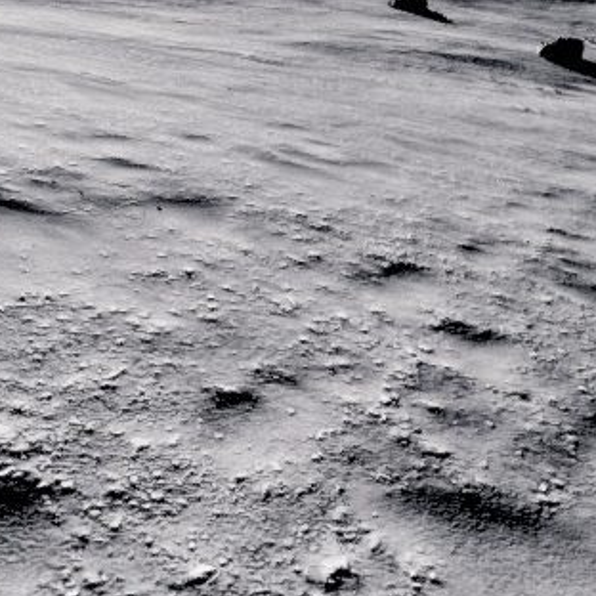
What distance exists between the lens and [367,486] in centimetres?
328

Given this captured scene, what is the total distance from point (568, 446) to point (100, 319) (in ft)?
10.1

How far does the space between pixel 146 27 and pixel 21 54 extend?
13484 millimetres

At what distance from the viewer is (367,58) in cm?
2333

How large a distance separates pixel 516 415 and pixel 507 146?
407 inches

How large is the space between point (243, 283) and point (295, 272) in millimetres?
585

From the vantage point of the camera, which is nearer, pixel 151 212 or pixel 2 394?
pixel 2 394

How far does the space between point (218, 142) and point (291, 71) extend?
10360 millimetres

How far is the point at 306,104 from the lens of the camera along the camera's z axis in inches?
520

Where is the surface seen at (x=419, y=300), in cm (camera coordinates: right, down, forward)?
(104, -1, 538)

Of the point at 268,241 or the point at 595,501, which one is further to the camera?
the point at 268,241

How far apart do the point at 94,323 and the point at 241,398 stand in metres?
1.05

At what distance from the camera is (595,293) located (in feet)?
21.7

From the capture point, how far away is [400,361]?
444 cm

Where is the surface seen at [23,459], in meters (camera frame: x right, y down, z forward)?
(-1.22, 0.70, 2.81)

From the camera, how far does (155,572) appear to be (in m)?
2.54

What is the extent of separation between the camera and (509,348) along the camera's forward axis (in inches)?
198

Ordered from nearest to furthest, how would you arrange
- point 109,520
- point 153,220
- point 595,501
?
point 109,520 → point 595,501 → point 153,220

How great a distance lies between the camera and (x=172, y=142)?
795 centimetres

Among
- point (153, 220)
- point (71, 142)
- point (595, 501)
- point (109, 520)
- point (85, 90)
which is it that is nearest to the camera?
point (109, 520)

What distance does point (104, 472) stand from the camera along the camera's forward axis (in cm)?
287

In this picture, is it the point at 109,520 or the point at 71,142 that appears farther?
the point at 71,142

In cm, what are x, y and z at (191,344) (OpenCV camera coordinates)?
(-68, 27, 393)
